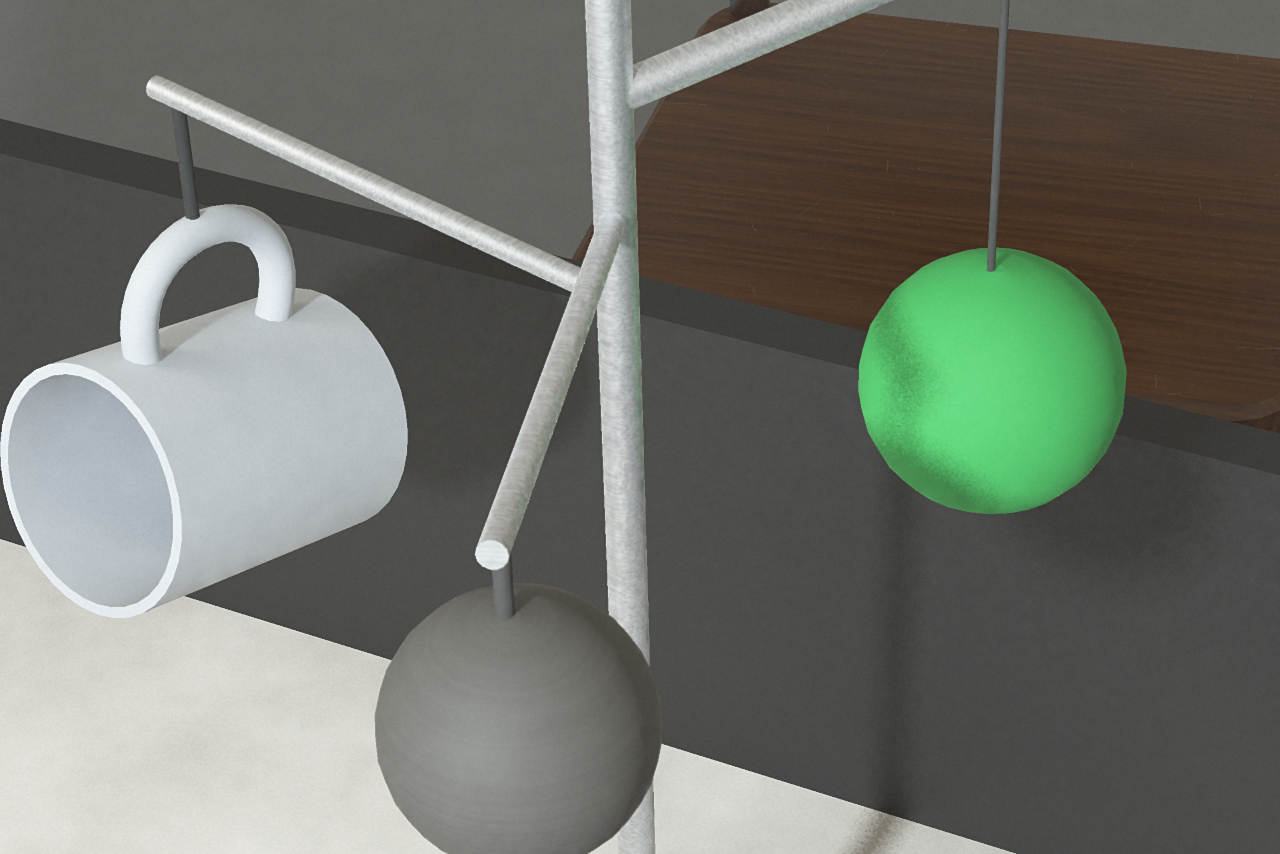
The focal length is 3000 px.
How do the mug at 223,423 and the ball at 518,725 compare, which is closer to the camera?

the ball

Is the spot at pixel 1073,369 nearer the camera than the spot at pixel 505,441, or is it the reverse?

the spot at pixel 1073,369

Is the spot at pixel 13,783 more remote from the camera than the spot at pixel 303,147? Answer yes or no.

yes

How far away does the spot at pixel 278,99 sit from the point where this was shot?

114.7 in

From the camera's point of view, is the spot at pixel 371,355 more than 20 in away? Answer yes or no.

yes

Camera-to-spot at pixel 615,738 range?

21.9 in

